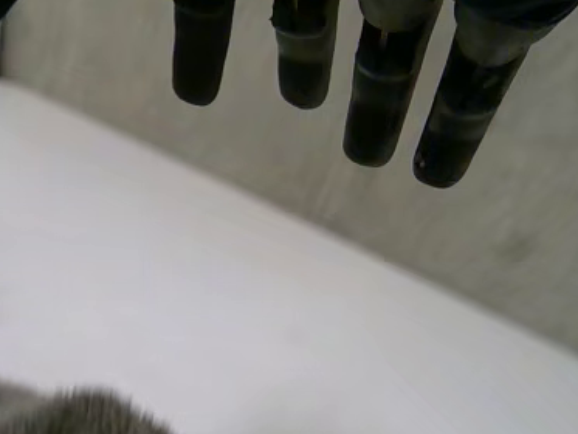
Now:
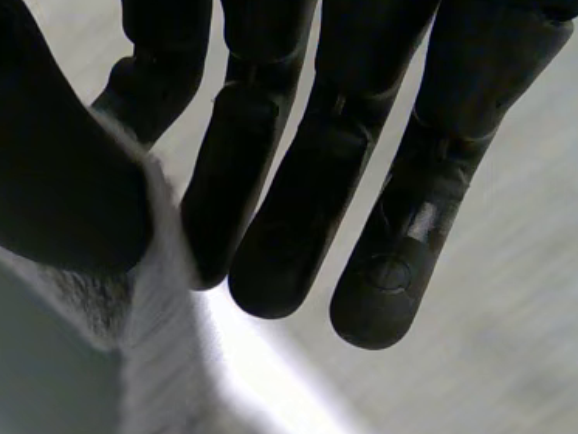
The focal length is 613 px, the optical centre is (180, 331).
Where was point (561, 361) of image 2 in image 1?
out of view
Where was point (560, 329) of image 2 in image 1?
out of view
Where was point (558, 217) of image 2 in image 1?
out of view
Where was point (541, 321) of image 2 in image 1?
out of view
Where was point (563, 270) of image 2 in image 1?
out of view
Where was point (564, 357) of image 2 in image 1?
out of view
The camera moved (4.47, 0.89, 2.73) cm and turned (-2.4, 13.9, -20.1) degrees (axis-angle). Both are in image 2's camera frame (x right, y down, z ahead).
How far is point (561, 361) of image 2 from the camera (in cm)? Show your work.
Match in image 1: out of view, so can't triangulate
Depth by eye ≈ 54.2 cm
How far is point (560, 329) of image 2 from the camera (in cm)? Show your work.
Match in image 1: out of view, so can't triangulate
Depth by eye ≈ 53.9 cm
